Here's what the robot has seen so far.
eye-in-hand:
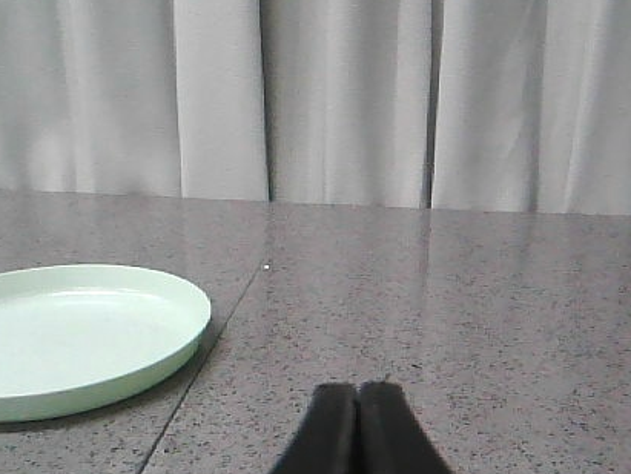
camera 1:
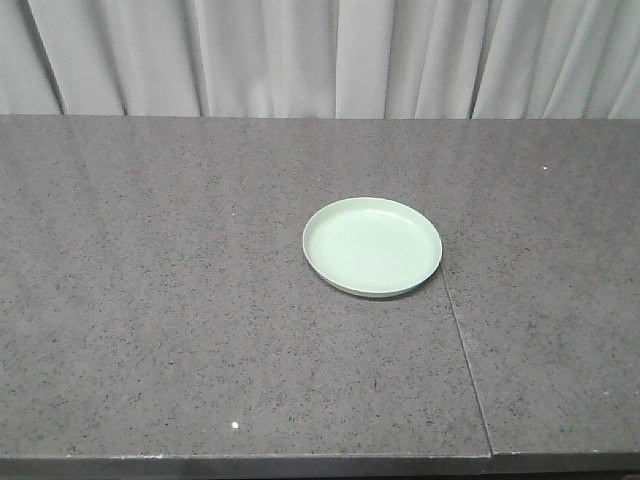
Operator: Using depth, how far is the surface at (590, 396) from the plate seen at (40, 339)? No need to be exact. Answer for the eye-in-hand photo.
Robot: 322 millimetres
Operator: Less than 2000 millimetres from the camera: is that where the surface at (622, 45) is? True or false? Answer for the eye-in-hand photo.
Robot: true
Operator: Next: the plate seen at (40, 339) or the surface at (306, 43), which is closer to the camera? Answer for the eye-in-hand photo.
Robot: the plate seen at (40, 339)
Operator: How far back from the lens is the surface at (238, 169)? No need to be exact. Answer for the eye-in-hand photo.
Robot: 802 millimetres
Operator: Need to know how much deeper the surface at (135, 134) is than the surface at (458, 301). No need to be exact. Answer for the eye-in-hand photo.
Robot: 271 millimetres
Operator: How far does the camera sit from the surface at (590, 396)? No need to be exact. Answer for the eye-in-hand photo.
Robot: 409 millimetres
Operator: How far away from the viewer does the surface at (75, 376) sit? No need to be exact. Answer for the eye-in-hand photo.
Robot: 423 millimetres
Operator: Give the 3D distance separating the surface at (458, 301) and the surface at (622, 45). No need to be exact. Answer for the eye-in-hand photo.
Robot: 359 millimetres
